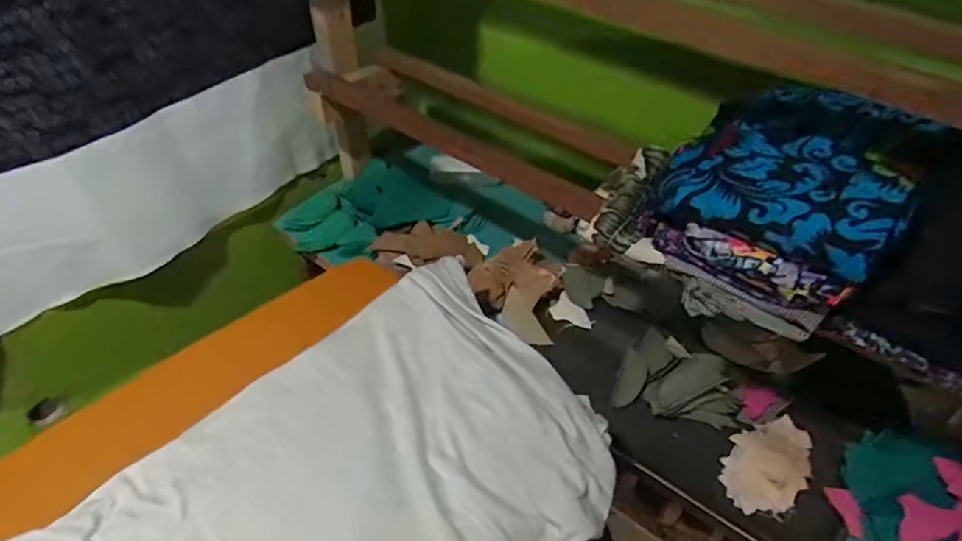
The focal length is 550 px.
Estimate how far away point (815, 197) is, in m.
0.524
